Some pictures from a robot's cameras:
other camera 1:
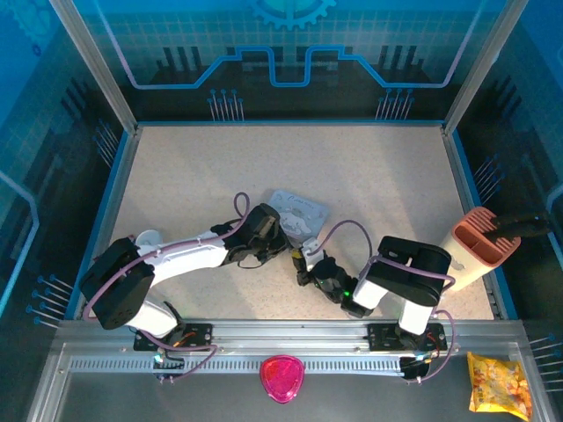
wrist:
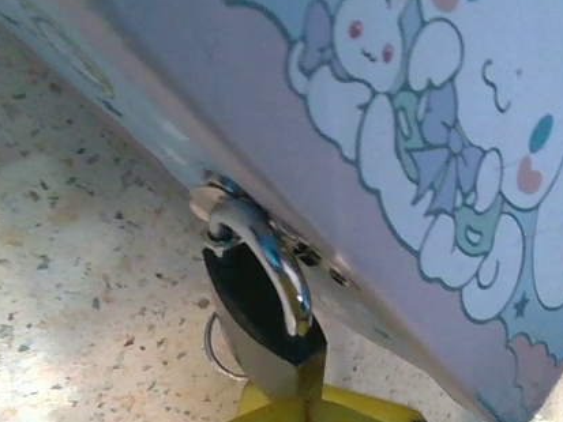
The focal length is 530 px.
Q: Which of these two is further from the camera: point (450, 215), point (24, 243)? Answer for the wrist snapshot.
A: point (24, 243)
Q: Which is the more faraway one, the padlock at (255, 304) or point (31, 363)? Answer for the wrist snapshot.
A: point (31, 363)
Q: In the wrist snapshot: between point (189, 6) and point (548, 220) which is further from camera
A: point (548, 220)
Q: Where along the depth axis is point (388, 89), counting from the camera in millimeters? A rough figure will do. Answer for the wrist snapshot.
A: approx. 75 millimeters
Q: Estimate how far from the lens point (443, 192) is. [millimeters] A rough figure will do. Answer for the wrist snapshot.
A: approx. 87 millimeters
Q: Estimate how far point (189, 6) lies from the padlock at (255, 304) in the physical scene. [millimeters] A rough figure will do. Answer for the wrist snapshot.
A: approx. 55 millimeters
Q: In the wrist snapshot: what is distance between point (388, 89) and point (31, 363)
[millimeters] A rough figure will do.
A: approx. 106 millimeters
